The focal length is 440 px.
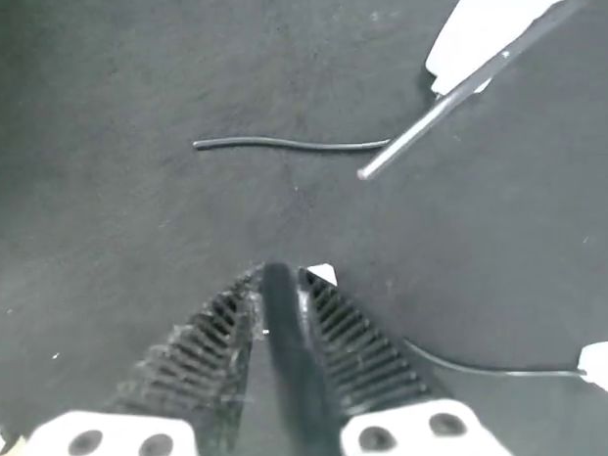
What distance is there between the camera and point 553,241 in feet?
0.896

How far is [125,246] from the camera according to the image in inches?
8.48

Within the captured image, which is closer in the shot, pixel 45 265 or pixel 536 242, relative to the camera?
pixel 45 265

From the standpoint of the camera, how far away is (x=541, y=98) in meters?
0.246

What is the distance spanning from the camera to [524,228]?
0.871ft

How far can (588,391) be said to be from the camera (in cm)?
31.5

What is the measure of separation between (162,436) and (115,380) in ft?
0.594

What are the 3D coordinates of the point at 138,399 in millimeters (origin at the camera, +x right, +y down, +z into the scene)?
(-31, 33, 85)

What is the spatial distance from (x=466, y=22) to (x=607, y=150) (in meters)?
0.123

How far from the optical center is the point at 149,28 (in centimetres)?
19.2

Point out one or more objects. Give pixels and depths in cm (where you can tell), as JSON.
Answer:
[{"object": "white block", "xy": [484, 31], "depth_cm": 22.0}, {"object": "thin dark cord", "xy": [280, 315]}]

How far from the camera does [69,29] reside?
0.186m

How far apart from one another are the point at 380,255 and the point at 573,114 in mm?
136

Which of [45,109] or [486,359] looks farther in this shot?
[486,359]

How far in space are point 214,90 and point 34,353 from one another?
156 millimetres

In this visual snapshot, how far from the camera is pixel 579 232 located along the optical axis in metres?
0.276

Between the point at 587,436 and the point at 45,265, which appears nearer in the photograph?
the point at 45,265

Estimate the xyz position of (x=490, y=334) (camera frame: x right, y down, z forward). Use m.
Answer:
(0.116, 0.066, 0.281)
